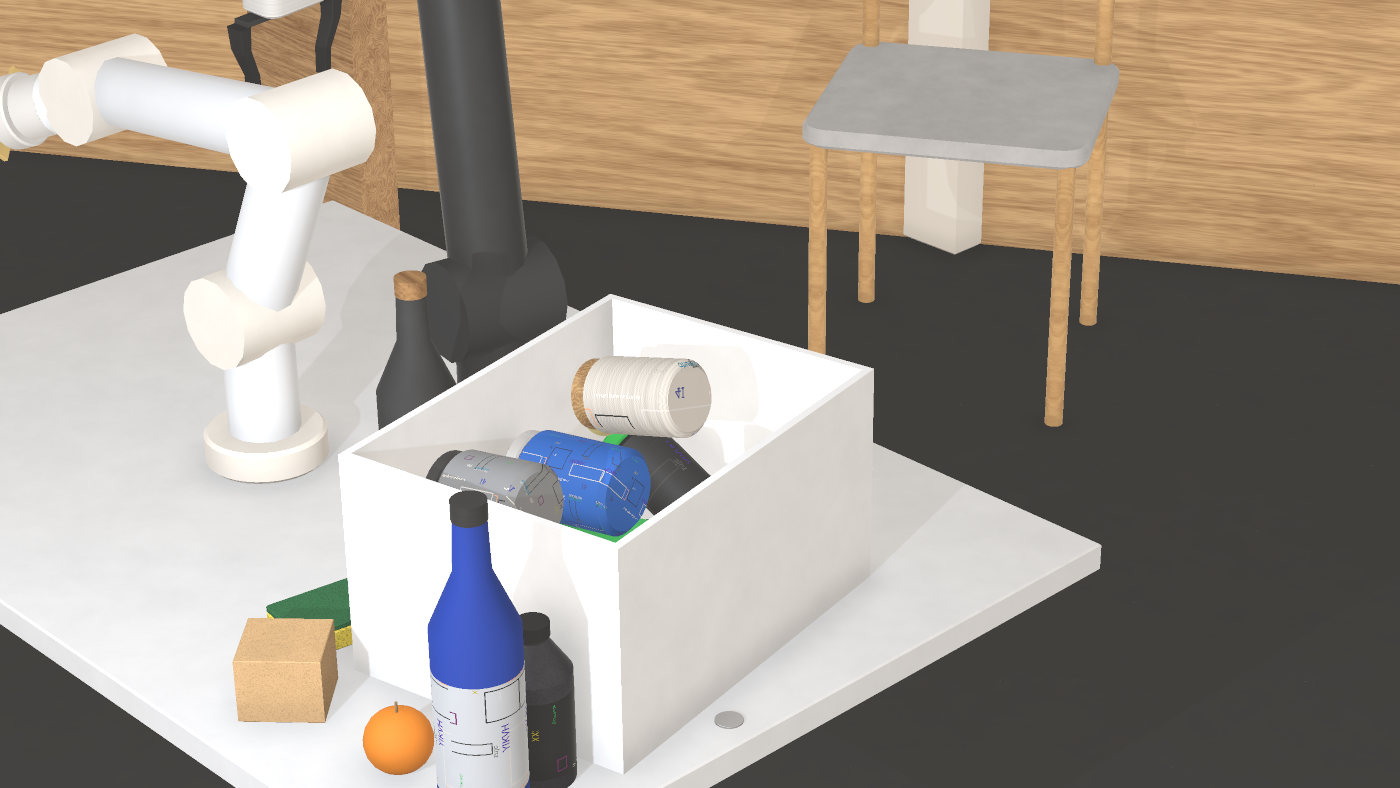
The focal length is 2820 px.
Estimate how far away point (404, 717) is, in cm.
237.9
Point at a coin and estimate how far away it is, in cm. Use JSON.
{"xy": [729, 719], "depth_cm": 246.6}
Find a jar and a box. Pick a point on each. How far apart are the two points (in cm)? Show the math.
Jar: at (642, 396), depth ≈ 254.7 cm
Box: at (285, 670), depth ≈ 244.8 cm
Offset across the image ≈ 38.9 cm
Depth offset = 254.7 - 244.8 = 9.9 cm
Distance = √(offset across the image² + depth offset²) = √(38.9² + 9.9²) = 40.1 cm
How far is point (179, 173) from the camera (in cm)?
537.0
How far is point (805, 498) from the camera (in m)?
2.543
